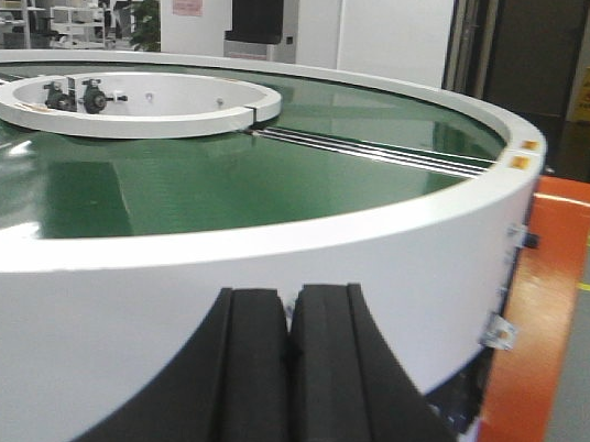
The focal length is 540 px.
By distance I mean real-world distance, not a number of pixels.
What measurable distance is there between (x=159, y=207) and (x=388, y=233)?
0.937 ft

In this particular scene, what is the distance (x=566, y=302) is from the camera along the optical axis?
752 millimetres

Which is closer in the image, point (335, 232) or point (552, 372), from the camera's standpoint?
point (335, 232)

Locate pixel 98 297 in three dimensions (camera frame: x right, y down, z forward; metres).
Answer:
(-0.152, 0.059, 0.426)

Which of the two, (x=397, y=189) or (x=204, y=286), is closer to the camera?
(x=204, y=286)

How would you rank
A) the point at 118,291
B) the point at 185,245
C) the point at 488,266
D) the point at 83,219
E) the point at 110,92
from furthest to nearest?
the point at 110,92
the point at 488,266
the point at 83,219
the point at 185,245
the point at 118,291

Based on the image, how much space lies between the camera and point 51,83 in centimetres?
122.9

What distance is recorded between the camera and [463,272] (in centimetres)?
64.4

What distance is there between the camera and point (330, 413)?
0.275 ft

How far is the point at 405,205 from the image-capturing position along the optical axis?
0.59 m

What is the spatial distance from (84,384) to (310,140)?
2.221 ft

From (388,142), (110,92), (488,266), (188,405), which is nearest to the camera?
(188,405)

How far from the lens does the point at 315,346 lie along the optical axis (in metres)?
0.10

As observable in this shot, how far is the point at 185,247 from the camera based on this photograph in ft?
1.51

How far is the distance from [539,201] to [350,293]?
0.76 meters

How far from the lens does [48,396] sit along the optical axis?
17.39 inches

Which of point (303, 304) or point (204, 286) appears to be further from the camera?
point (204, 286)

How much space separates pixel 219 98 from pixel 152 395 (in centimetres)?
140.1

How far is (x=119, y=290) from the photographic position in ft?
1.41

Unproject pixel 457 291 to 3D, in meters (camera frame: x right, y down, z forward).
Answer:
(0.191, 0.083, 0.648)

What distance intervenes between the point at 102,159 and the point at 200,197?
214 millimetres

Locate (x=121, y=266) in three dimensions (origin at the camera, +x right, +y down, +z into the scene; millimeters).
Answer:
(-135, 35, 425)

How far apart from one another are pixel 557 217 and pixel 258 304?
0.77 meters
